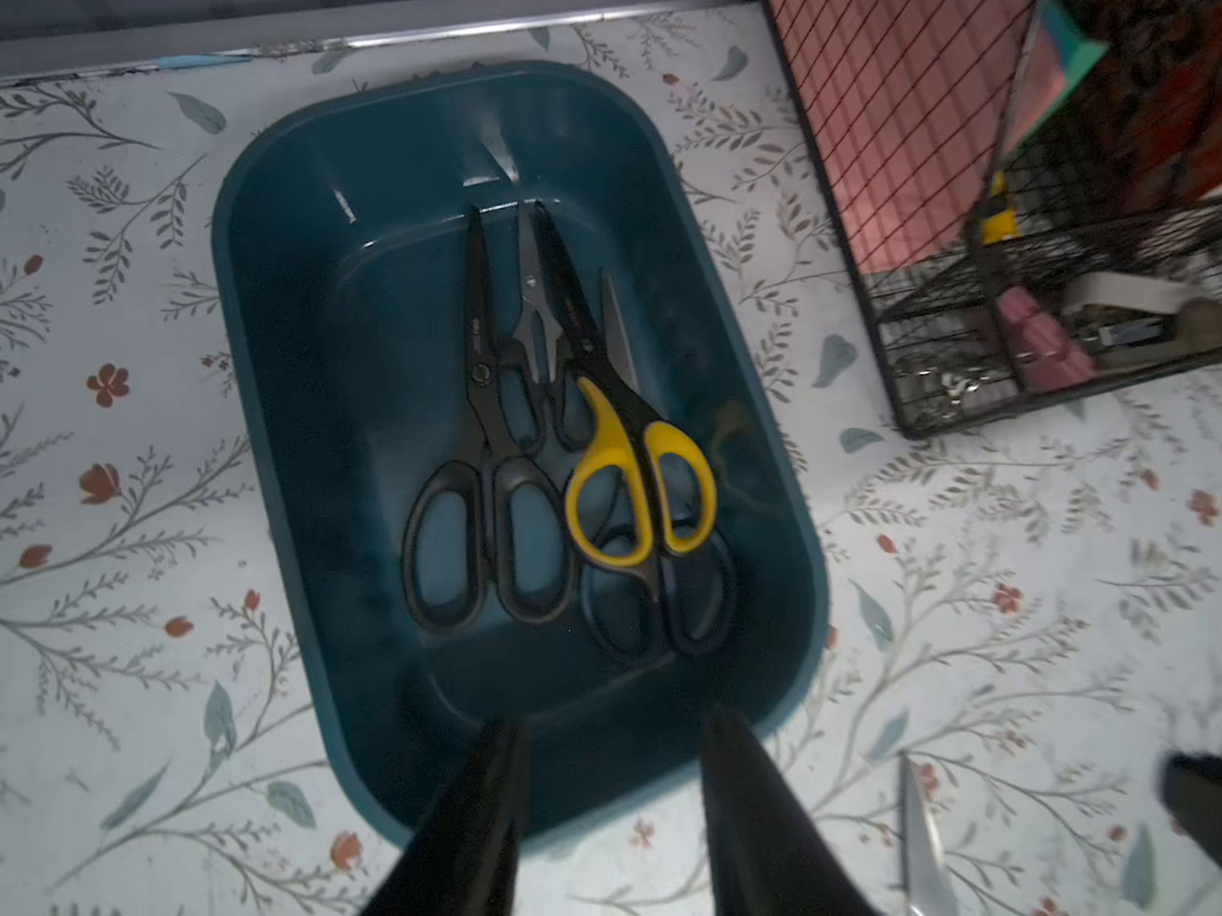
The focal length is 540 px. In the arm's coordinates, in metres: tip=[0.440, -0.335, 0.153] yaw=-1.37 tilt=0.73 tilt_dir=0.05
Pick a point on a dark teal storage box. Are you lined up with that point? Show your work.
Dark teal storage box: pixel (239, 290)
Going straight down, the gripper lands at: (566, 651)
Error right in the image ≈ -0.112 m
Error up in the image ≈ 0.113 m
Image right, in the arm's axes = (cos(yaw), sin(yaw)) = (cos(-1.37), sin(-1.37)) = (0.199, -0.980)
Image up, in the arm's axes = (-sin(yaw), cos(yaw)) = (0.980, 0.199)
Move = error right × image right + error up × image up = -0.112 × (0.199, -0.980) + 0.113 × (0.980, 0.199) = (0.088, 0.132) m
Target = tip + move = (0.440, -0.335) + (0.088, 0.132) = (0.528, -0.203) m
Distance to move = √(0.088² + 0.132²) = 0.159 m
Lined up (within 0.02 m)? 0.159 ≥ 0.02, so no
